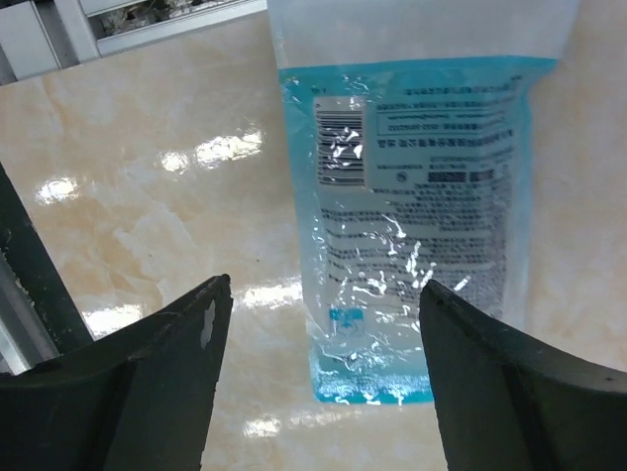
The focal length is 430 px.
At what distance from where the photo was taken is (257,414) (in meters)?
0.22

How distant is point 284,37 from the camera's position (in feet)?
0.48

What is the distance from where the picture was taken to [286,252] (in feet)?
0.59

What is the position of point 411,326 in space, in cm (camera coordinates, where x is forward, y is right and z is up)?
(18.9, 4.3, -4.0)

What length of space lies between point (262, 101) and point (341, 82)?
0.095 feet

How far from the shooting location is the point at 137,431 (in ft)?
0.25

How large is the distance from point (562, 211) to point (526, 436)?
0.12m

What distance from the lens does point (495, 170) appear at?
15.6 cm

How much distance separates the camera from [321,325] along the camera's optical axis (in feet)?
0.63

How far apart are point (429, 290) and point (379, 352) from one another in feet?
0.23

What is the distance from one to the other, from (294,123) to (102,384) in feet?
0.38

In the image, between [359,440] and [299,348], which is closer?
[299,348]

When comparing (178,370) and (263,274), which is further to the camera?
(263,274)

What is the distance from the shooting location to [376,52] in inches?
5.70

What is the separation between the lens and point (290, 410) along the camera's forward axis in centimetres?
21.5

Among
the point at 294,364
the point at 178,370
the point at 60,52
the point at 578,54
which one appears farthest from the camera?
the point at 294,364

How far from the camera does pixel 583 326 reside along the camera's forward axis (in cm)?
18.1

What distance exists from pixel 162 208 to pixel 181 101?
0.04m

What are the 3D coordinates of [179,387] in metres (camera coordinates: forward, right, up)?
(0.099, -0.031, -0.035)

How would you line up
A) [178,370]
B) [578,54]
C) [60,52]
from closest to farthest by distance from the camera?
[178,370]
[578,54]
[60,52]

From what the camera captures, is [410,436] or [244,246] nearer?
[244,246]

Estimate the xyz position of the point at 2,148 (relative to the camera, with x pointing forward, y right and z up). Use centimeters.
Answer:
(17.3, -12.6, 3.5)

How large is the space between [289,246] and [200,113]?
0.204 ft
